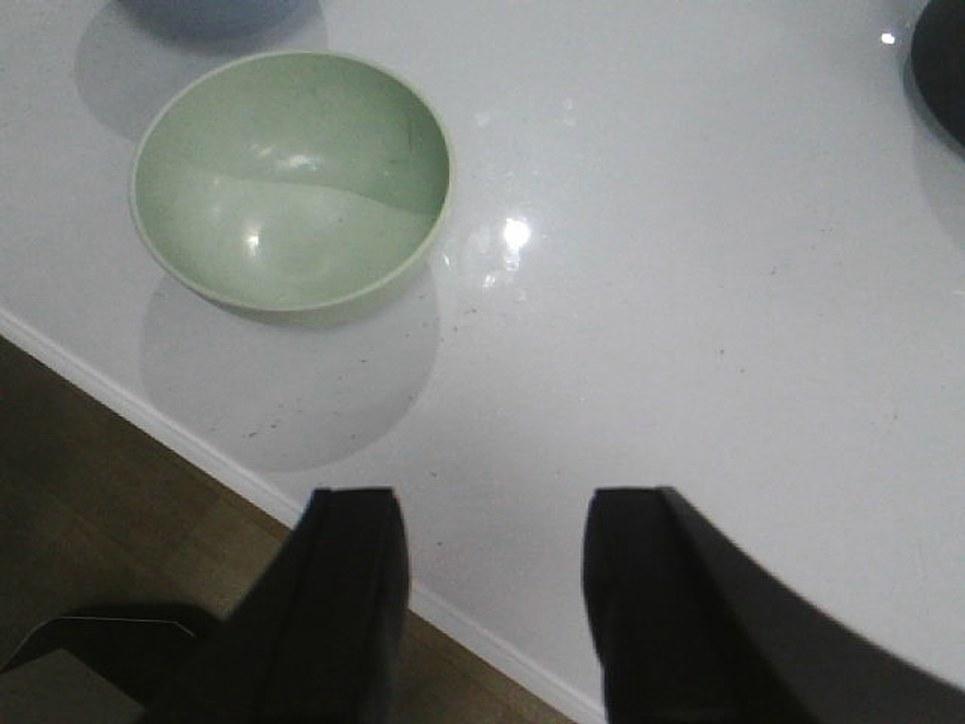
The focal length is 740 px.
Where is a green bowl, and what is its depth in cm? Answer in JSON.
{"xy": [293, 174], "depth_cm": 36.5}
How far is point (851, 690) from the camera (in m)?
0.07
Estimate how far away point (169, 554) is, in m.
1.01
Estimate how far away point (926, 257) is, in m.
0.38
